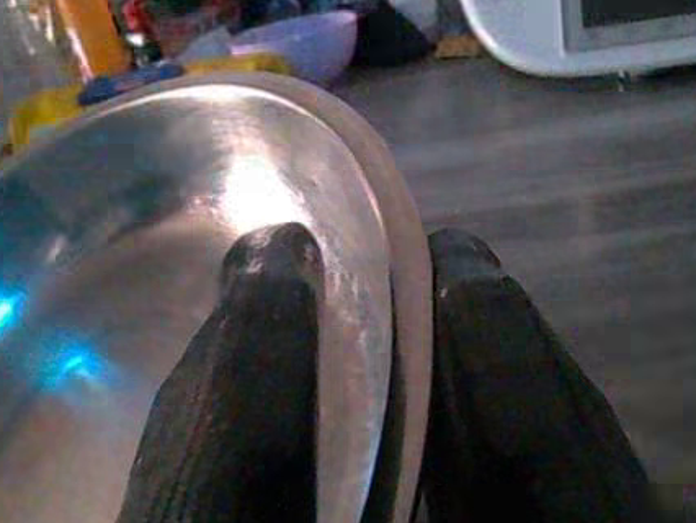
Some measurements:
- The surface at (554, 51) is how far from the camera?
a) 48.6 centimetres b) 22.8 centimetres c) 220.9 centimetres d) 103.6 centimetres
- a
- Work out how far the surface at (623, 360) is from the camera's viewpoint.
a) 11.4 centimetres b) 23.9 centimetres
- b
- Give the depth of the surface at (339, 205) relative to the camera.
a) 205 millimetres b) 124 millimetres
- b
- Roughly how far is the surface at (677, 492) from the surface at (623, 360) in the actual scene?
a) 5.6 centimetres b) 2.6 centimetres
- a
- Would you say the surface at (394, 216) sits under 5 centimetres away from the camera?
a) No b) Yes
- a
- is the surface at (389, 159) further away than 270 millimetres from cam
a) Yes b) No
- b
